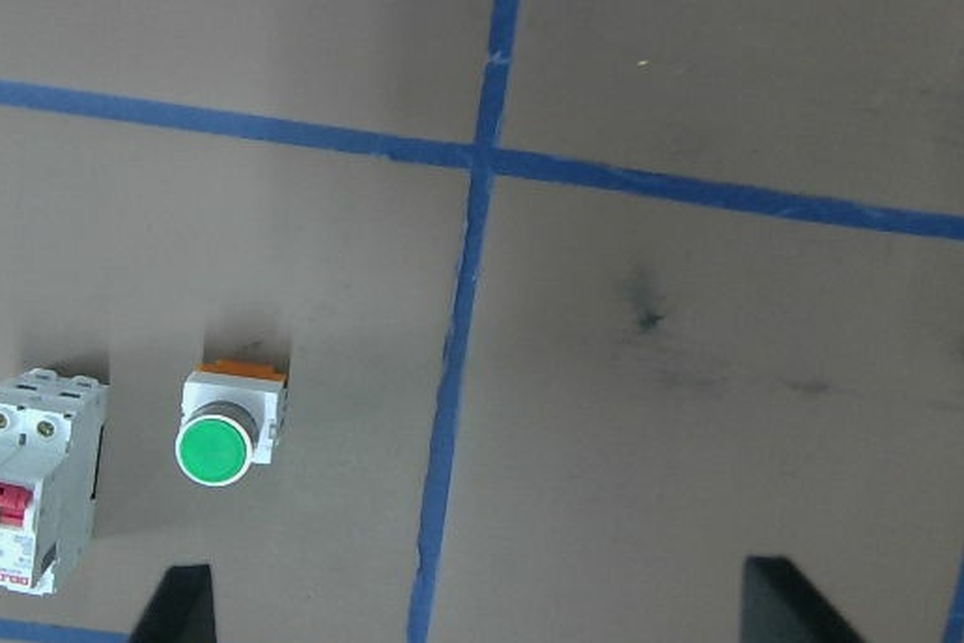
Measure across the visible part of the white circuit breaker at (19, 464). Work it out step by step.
Physical size ≈ 8.8 cm
Opposite edges: (4, 589), (32, 368)
Size in the image = sqrt((32 - 4)^2 + (589 - 368)^2) = 223 px
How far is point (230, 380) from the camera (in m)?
0.340
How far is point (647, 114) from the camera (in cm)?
34.7
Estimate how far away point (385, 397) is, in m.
0.369
